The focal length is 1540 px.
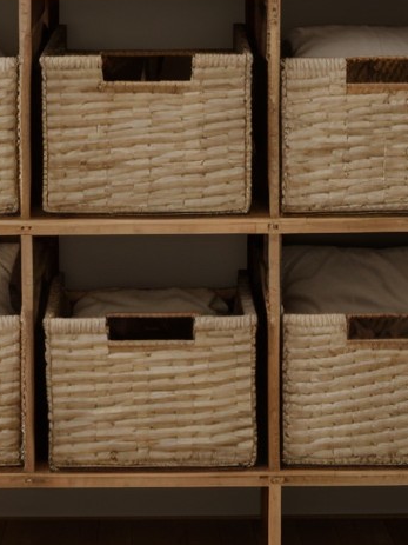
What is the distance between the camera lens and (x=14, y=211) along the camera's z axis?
292 centimetres

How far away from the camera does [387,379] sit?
2952 millimetres

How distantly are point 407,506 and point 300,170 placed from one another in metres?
0.97

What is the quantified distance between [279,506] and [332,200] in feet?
1.94

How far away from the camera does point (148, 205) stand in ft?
9.59

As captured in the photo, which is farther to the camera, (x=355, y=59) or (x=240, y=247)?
(x=240, y=247)

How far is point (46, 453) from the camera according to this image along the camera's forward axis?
10.1 ft

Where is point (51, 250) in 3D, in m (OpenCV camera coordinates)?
(-0.32, -0.05, 3.26)

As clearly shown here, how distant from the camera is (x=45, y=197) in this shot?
9.54 feet

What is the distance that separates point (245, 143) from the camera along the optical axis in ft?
9.57

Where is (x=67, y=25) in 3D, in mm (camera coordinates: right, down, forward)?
(-299, -540, 3404)

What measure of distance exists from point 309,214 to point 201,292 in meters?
0.38

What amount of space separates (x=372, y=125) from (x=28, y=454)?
899 mm

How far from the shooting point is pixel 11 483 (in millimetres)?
2956

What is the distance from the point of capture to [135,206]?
9.60 feet

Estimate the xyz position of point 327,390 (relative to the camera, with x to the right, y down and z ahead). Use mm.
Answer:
(235, 224, 2950)

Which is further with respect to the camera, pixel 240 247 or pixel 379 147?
pixel 240 247

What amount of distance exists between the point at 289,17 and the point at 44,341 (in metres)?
0.92

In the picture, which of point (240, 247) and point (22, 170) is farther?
point (240, 247)

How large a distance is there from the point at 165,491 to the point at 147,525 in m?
0.09

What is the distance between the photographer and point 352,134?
291cm
